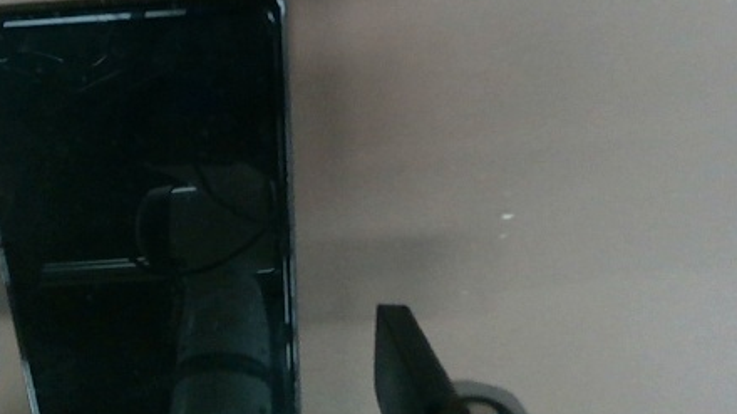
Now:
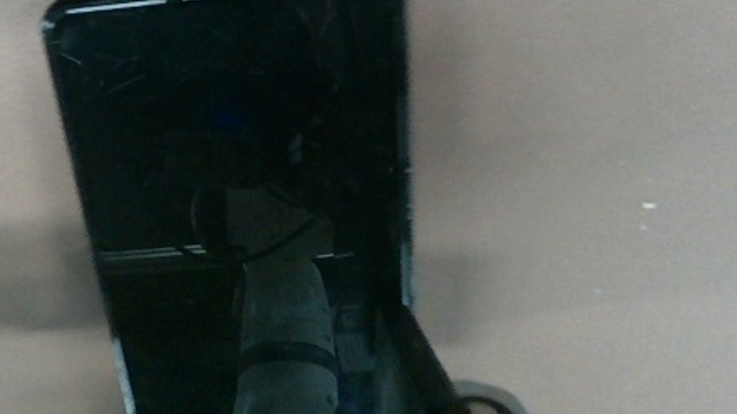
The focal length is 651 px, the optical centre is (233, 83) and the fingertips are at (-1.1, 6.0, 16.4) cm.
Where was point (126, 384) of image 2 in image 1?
[35, 395]
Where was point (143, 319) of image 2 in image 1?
[56, 329]
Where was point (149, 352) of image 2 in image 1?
[62, 362]
